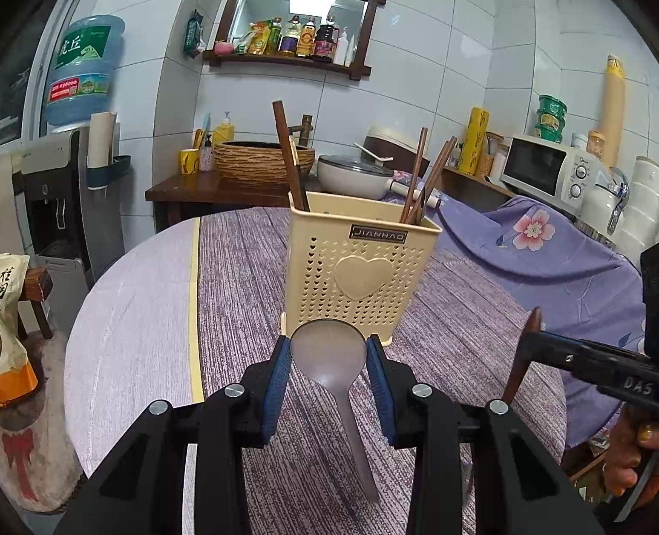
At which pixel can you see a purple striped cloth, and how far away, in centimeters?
(245,286), 35.7 centimeters

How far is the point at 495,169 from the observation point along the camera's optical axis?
0.974m

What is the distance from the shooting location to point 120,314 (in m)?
0.251

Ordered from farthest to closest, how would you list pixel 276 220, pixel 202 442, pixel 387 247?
pixel 276 220
pixel 387 247
pixel 202 442

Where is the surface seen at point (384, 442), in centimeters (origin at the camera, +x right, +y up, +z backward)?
(4.9, -15.5, -19.1)

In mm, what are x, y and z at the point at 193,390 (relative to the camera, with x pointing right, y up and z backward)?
(-127, -114, -200)

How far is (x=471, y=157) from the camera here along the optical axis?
1086mm

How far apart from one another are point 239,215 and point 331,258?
0.411 meters

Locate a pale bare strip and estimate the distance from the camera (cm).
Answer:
(130, 329), 23.8 cm

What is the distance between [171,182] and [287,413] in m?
0.936

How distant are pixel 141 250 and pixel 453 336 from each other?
1.759ft

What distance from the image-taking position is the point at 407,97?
42.37 inches

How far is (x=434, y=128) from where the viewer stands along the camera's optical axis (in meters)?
1.173

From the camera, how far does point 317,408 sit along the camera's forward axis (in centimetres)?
21.5

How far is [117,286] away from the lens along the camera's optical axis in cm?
29.1

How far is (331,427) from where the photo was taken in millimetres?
201

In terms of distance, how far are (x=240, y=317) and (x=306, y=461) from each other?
0.617 ft

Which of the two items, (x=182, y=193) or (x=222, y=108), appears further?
(x=222, y=108)

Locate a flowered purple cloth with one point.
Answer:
(543, 261)

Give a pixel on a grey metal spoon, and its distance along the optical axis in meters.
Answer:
(330, 363), 0.117 meters

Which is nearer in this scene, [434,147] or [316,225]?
[316,225]

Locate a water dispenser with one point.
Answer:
(53,201)

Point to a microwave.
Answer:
[552, 167]
